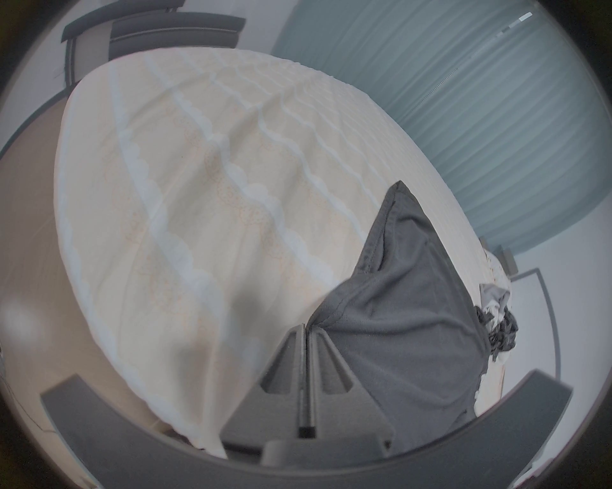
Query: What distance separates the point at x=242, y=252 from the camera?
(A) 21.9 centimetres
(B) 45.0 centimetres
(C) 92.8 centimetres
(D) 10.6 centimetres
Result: (D) 10.6 centimetres
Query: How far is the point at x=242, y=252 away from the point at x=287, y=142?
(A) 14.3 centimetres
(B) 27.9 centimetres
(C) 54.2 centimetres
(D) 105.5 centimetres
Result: (A) 14.3 centimetres
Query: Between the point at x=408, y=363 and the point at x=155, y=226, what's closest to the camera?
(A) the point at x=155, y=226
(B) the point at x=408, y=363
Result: (A) the point at x=155, y=226
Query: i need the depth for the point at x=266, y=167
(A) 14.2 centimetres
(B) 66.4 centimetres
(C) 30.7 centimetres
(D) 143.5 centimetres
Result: (A) 14.2 centimetres
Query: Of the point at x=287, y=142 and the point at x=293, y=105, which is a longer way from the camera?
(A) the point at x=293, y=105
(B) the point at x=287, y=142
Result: (A) the point at x=293, y=105
